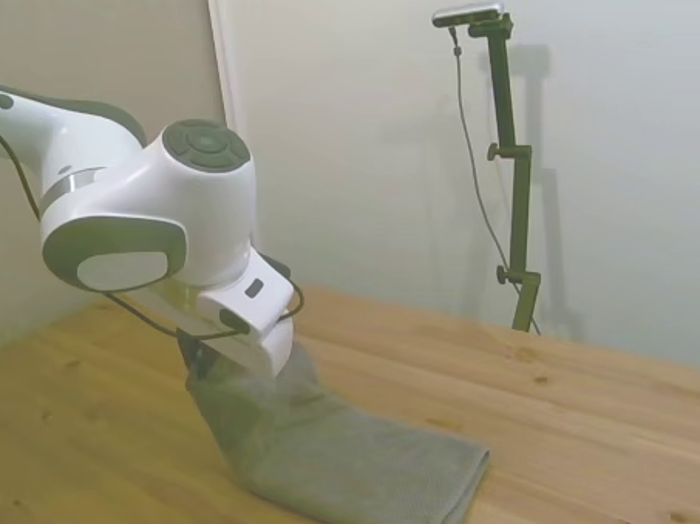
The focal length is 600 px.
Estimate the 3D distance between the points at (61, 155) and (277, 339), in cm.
25.7
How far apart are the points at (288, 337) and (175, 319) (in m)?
0.126
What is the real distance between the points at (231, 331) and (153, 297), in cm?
9.5
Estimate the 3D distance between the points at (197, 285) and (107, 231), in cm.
11.5
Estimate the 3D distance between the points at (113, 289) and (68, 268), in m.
0.042
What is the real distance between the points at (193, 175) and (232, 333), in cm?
20.9
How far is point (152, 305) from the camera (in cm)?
64.5
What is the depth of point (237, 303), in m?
0.546
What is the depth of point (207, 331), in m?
0.617
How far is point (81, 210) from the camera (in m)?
0.455
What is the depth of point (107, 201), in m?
0.458
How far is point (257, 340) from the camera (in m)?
0.564
